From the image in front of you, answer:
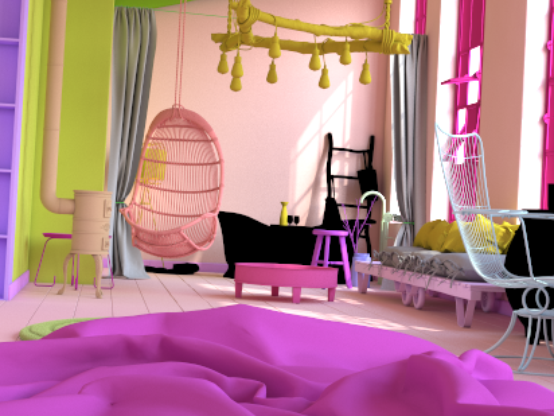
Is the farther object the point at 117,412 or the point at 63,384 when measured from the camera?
the point at 63,384

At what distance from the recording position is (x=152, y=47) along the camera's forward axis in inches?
482

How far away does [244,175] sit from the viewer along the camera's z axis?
562 inches

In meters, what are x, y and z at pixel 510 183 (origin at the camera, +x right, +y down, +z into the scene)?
(1.94, -0.20, 9.90)

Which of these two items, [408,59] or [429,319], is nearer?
[429,319]

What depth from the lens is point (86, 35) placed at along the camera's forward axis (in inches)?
424

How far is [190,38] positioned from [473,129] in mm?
4077

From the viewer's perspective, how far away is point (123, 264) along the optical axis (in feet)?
39.1

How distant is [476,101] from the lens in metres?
12.3

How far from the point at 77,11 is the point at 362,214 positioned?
503 centimetres

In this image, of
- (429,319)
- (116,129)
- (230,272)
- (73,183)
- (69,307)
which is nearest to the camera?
(69,307)

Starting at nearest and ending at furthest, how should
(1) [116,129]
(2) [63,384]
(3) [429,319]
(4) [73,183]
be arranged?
(2) [63,384] → (3) [429,319] → (4) [73,183] → (1) [116,129]

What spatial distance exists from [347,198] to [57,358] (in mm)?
12331

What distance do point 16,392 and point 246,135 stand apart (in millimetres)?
12350

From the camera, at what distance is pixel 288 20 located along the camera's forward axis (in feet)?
30.9

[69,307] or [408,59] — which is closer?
[69,307]

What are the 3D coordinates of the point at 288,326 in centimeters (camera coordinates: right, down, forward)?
(2, 26, 261)

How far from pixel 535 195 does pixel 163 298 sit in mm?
3139

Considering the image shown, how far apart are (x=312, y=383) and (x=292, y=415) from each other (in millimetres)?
270

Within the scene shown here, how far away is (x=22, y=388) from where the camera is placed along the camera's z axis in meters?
1.99

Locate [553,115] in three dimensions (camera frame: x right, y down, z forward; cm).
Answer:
(223, -75, 961)

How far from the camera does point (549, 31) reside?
9738 millimetres

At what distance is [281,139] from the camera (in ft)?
47.0
